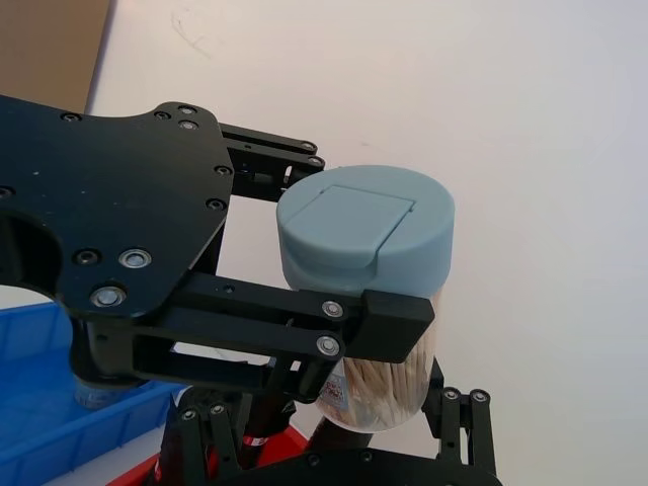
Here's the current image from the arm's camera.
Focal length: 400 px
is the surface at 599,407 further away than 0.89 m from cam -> no
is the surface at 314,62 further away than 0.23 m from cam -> yes
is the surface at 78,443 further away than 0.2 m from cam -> yes
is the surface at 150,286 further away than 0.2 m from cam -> no
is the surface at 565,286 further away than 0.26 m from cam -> yes
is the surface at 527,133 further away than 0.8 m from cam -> no
